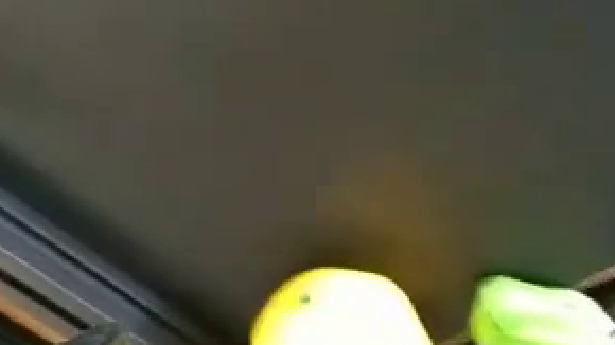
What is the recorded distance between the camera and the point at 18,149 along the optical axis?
19.2 centimetres

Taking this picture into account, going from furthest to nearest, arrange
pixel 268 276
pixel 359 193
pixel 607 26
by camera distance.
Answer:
pixel 268 276
pixel 359 193
pixel 607 26

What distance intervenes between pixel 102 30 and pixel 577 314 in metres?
0.149

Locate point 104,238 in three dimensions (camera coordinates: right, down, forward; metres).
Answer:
(-0.063, 0.021, 0.211)

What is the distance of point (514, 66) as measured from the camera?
167 mm

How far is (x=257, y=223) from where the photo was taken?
203 mm

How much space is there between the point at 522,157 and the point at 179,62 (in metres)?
0.092

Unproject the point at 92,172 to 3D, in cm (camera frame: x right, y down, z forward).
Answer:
(-6.2, 0.0, 19.6)

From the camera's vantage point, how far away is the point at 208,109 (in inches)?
7.09

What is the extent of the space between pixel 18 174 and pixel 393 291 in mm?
114

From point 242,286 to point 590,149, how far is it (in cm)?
11.1

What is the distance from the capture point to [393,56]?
167mm

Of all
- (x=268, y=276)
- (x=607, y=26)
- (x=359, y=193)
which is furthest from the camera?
(x=268, y=276)

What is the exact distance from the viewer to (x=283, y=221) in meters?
0.203

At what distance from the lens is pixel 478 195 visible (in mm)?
192

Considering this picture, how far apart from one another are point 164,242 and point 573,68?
12.5cm

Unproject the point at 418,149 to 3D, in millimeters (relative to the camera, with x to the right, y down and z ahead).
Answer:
(29, -6, 184)

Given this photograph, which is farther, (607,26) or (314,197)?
(314,197)

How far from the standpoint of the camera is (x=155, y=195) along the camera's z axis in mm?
200

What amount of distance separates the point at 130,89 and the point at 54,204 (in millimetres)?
51

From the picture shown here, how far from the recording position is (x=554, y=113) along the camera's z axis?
0.572 feet

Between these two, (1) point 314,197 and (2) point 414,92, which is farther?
(1) point 314,197

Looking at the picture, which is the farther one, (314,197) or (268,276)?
(268,276)
